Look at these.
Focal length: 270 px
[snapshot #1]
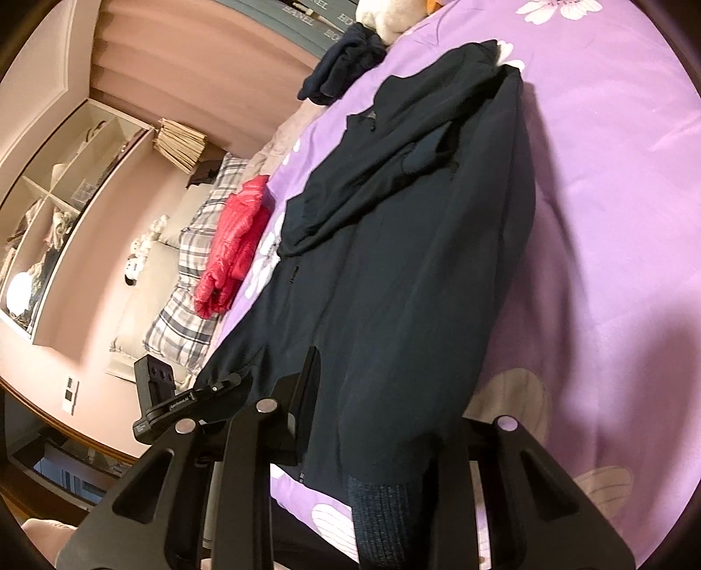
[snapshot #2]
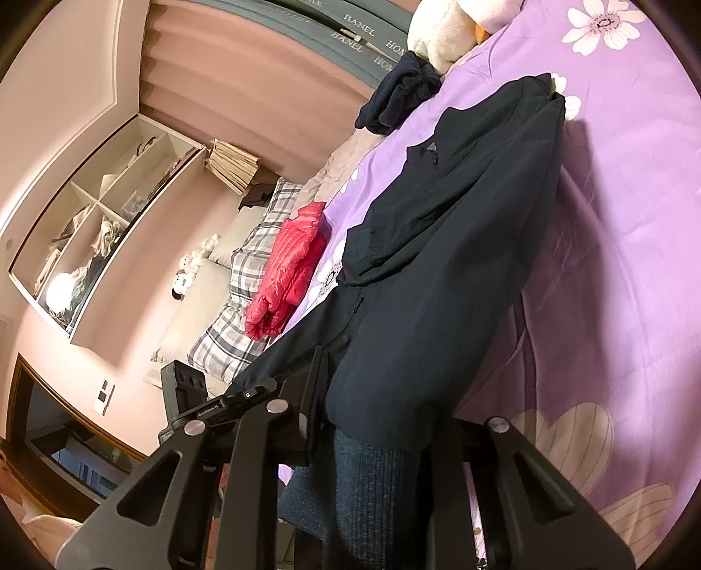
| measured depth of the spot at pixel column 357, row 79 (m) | 1.12 |
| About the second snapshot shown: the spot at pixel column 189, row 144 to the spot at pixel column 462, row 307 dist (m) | 2.22 |
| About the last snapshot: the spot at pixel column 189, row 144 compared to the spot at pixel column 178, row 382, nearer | spot at pixel column 178, row 382 |
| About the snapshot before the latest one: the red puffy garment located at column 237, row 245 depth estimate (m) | 0.87 |
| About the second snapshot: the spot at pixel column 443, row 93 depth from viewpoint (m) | 0.53 |
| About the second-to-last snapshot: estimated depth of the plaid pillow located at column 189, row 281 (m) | 1.09 |
